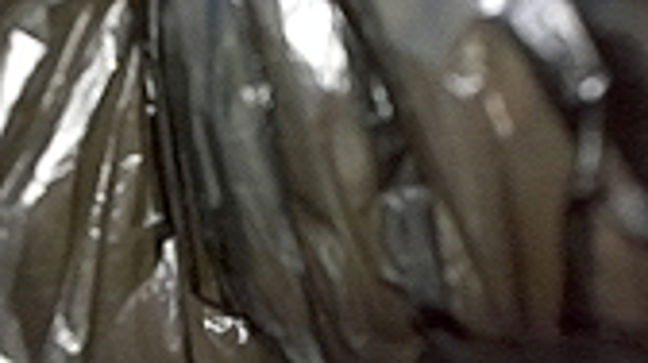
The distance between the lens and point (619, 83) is 3.9 inches.
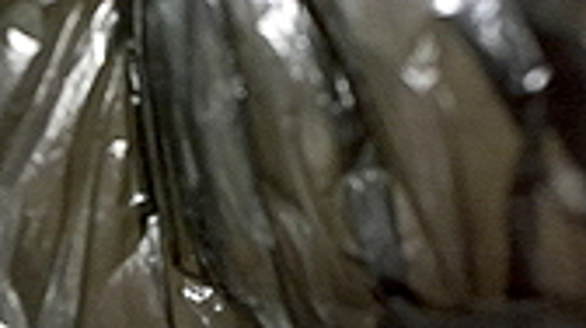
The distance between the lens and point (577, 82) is 4.0 inches.
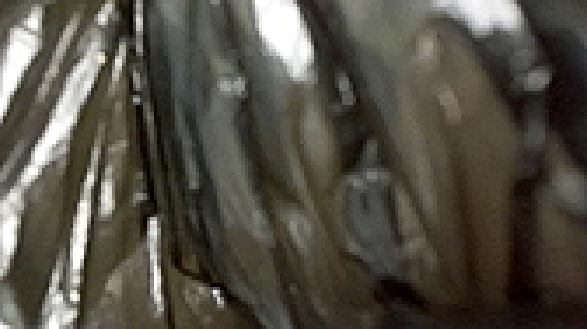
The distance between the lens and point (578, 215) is 4.3 inches.
